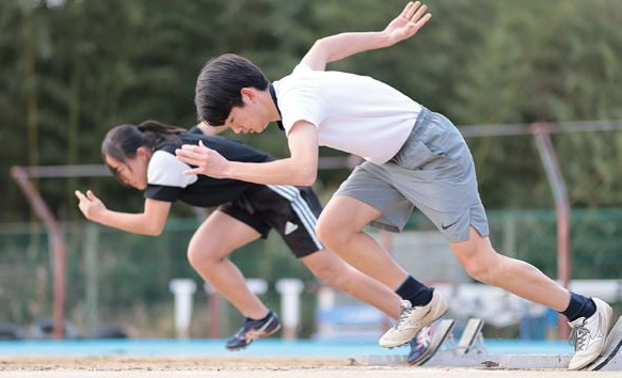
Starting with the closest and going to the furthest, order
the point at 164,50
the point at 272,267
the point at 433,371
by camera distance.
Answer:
the point at 433,371 < the point at 272,267 < the point at 164,50

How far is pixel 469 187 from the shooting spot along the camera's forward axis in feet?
29.0

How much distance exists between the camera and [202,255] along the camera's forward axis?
11294mm

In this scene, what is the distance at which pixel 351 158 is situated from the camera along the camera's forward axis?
2141cm

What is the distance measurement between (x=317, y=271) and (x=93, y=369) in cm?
276

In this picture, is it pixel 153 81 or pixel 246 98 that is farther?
pixel 153 81

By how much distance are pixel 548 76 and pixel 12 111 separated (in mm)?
6717

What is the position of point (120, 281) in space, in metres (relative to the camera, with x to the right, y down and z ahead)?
(-2.08, 1.00, 26.52)

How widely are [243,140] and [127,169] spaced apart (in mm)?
17913

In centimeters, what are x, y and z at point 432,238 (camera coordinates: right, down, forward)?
(123, 50, 2475)

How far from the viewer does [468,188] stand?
29.0ft

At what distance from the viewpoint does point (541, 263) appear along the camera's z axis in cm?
2399

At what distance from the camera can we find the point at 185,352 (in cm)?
1834

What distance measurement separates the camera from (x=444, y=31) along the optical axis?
3179 cm

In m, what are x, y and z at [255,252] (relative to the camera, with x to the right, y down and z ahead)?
(-0.60, 0.69, 26.47)

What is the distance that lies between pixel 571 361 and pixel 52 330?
603 inches

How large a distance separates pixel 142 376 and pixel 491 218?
17.2 m

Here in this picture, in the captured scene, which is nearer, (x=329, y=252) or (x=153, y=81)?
(x=329, y=252)

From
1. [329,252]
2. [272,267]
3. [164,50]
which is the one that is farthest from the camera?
[164,50]

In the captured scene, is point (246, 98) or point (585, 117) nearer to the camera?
point (246, 98)

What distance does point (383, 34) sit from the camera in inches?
391

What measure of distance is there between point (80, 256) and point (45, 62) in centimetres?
499

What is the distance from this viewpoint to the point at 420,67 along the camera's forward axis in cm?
3173
